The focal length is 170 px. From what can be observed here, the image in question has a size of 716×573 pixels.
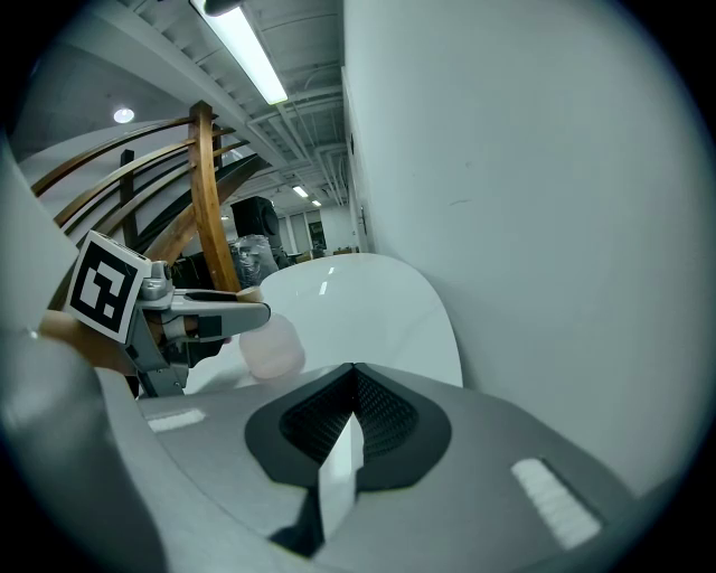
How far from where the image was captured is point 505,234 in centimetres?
15.2

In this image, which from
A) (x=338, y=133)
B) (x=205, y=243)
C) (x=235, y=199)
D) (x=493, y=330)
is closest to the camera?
(x=493, y=330)

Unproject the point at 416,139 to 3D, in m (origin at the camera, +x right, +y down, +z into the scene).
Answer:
(0.123, -0.305, 0.285)

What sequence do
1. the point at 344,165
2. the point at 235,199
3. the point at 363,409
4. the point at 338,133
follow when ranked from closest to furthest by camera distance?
the point at 363,409
the point at 338,133
the point at 344,165
the point at 235,199

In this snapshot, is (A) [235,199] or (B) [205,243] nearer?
(B) [205,243]

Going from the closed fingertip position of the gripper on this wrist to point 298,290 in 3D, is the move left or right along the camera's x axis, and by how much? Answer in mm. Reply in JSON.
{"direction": "left", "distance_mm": 176}

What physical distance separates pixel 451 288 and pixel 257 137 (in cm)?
244.5

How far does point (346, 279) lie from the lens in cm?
52.0

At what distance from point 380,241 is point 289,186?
132.90 inches

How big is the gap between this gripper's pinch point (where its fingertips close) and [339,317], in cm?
20.4

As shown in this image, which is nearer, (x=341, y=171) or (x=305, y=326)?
(x=305, y=326)

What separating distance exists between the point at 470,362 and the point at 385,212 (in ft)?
2.13

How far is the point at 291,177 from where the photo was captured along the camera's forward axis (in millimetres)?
2997

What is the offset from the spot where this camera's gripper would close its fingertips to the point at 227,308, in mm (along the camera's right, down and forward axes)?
(-118, -30, 35)

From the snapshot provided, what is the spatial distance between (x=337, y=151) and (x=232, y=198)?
256.2cm

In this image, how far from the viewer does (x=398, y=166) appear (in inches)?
16.94

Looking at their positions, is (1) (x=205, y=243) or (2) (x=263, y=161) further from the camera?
(2) (x=263, y=161)

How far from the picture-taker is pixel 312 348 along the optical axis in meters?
0.23

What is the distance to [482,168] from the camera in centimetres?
15.5

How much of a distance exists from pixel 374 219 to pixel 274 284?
0.72 m

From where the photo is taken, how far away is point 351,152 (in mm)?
1521

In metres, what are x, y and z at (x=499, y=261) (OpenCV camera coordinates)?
(0.167, -0.028, 0.168)

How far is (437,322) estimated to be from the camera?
0.23 m

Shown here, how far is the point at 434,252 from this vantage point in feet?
1.11

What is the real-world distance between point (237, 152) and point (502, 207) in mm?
3704

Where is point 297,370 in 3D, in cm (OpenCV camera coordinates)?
(-7.6, 10.7, 19.3)

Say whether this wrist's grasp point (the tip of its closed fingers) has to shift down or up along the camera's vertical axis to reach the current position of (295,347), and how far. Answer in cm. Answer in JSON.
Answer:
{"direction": "down", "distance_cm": 2.4}
